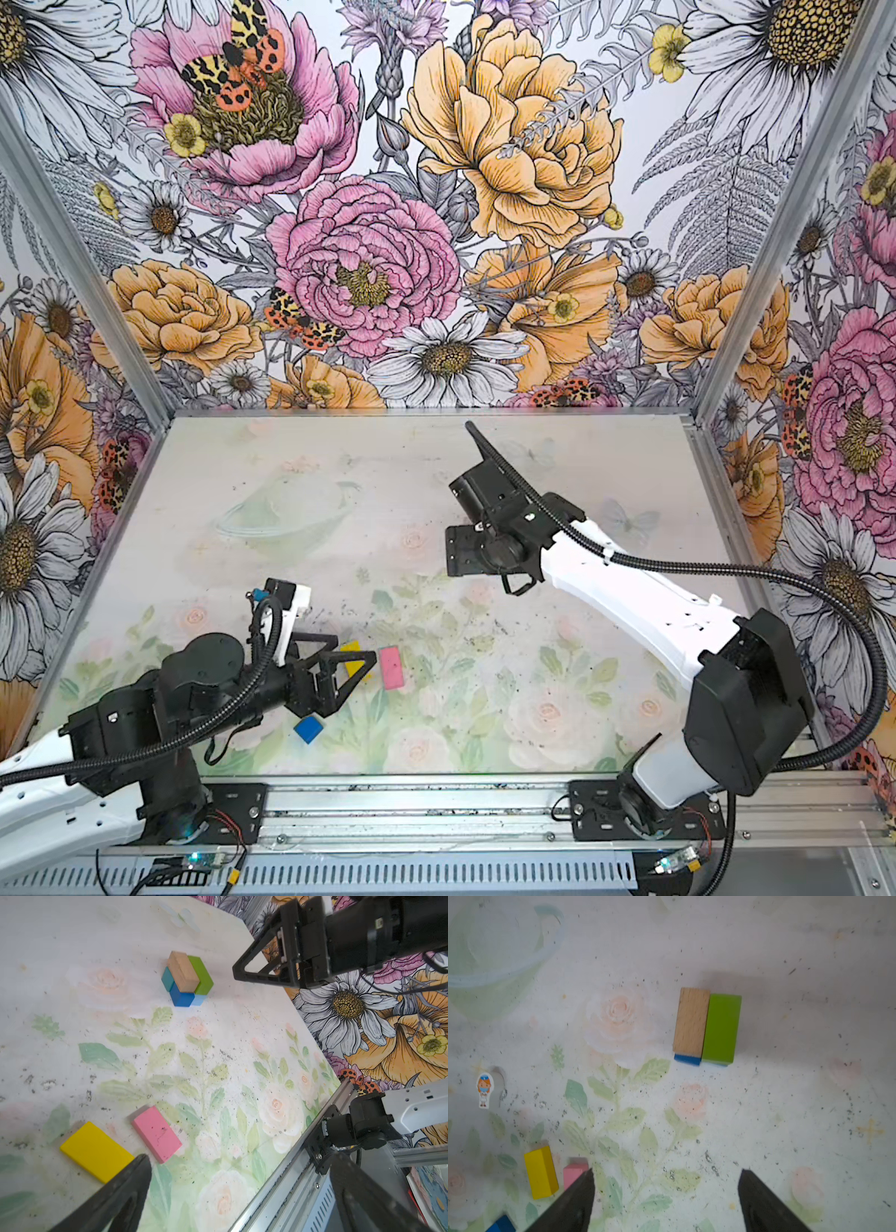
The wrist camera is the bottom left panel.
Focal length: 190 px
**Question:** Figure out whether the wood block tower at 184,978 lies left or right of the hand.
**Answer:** Left

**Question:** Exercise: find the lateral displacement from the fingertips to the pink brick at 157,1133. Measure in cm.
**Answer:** Left 10.2 cm

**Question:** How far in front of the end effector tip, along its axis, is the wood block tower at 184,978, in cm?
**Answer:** Approx. 27.8 cm

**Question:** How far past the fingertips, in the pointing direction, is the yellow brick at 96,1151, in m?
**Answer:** Approx. 0.070 m

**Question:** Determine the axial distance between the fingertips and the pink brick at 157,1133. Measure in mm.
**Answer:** Approx. 107 mm

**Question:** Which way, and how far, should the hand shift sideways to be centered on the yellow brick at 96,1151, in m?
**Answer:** Left 0.144 m

